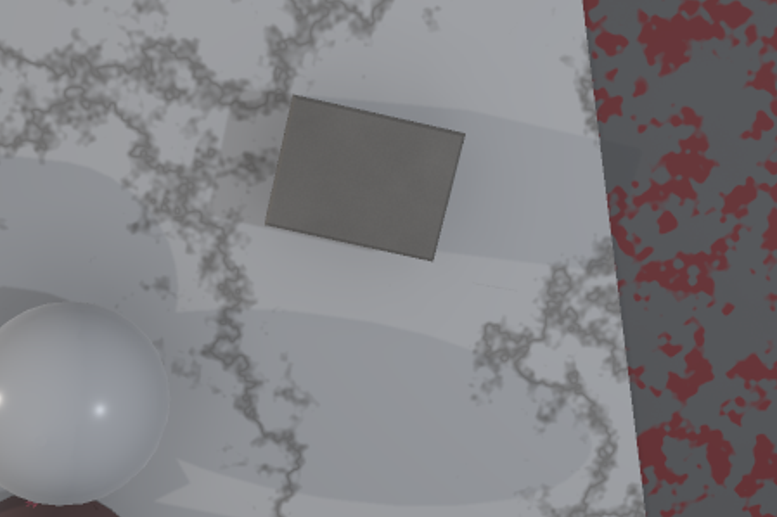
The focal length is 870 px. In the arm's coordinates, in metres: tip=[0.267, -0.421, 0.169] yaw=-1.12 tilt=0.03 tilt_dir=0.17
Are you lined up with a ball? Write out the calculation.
Ball: at (66, 403)
Going straight down, the gripper lands at: (323, 225)
Offset right in the picture ≈ -0.079 m
Offset up in the picture ≈ -0.045 m
Picture right, in the arm's axes = (cos(yaw), sin(yaw)) = (cos(-1.12), sin(-1.12)) = (0.436, -0.900)
Picture up, in the arm's axes = (-sin(yaw), cos(yaw)) = (0.900, 0.436)
Move = offset right × picture right + offset up × picture up = -0.079 × (0.436, -0.900) + (-0.045) × (0.900, 0.436) = (-0.075, 0.051) m
Goal = tip + move = (0.267, -0.421) + (-0.075, 0.051) = (0.192, -0.370) m
Distance to move = √((-0.075)² + 0.051²) = 0.091 m
Lined up (within 0.02 m)? 0.091 ≥ 0.02, so no
